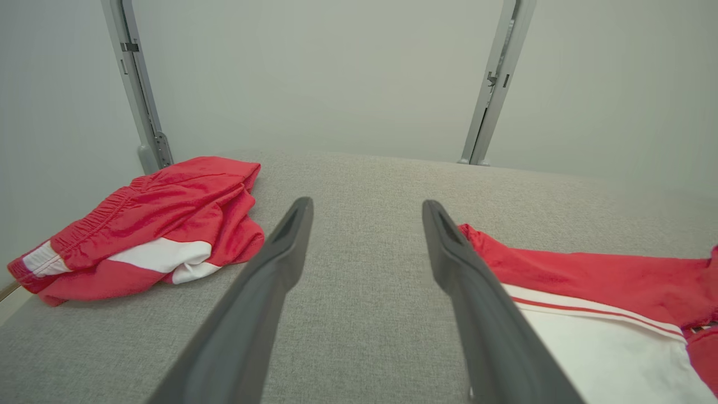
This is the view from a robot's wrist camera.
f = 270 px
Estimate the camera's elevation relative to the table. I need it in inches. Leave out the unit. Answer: 8.3
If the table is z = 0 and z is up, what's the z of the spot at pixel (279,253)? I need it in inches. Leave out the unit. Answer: 6.0
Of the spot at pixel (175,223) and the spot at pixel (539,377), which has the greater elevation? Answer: spot at pixel (539,377)
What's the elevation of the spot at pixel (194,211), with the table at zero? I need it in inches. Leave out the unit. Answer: 1.3
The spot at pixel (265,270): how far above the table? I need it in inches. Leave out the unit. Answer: 6.0
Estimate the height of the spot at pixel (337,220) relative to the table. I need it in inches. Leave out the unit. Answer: 0.0
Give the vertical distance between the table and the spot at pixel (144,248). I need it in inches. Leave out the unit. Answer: 1.1
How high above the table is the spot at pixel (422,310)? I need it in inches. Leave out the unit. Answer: 0.0
